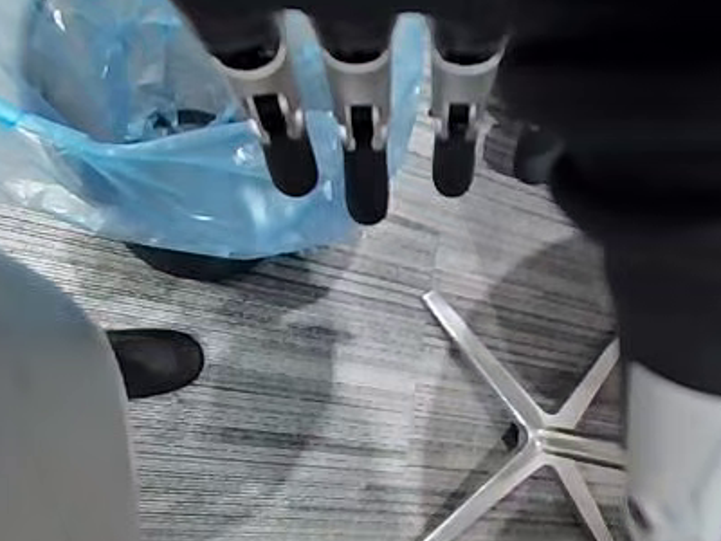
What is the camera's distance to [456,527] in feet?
1.967

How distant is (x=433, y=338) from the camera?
65.5 centimetres

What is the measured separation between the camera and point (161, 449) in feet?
1.783

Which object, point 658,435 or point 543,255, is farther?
point 543,255

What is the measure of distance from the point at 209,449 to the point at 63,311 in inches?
16.18

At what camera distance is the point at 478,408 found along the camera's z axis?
0.658 meters

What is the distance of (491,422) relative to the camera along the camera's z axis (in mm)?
661

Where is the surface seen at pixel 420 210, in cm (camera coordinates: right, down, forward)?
(7.6, -7.4, 67.6)

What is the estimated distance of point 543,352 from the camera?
701 mm

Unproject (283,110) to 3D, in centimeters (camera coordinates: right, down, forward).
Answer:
(-1.9, -4.0, 14.3)

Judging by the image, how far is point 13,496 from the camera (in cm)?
13.1

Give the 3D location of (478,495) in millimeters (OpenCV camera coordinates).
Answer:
(138, 262, 611)

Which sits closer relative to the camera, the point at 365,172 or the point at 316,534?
the point at 365,172

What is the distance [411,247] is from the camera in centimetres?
66.5

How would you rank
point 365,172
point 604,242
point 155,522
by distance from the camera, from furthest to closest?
point 155,522
point 365,172
point 604,242

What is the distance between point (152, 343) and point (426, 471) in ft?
1.088

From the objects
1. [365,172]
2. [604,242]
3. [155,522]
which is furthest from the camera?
[155,522]

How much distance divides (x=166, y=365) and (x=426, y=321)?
0.950ft

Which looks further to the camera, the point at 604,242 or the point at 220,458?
the point at 220,458

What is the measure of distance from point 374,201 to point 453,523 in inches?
21.25

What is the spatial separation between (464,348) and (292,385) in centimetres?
20.3

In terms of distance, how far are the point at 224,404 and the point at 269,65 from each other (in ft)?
1.616

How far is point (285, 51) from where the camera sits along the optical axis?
0.129m
